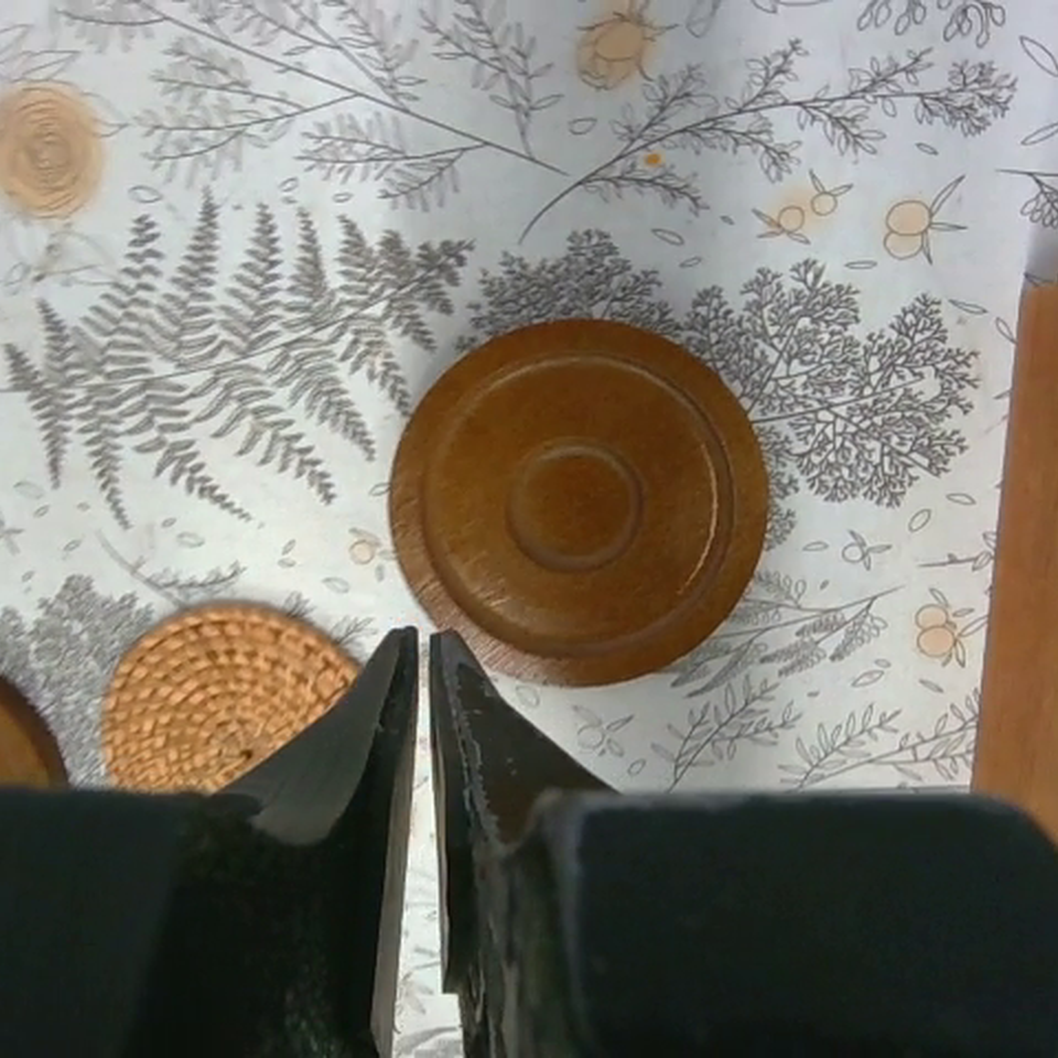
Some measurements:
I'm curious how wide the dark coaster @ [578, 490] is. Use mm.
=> 109 mm
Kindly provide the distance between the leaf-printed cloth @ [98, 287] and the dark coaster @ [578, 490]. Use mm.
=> 164 mm
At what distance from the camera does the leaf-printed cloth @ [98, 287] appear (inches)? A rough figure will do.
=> 11 in
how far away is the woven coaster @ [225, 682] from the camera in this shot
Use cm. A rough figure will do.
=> 29 cm
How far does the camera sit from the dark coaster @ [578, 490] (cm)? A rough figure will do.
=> 25 cm
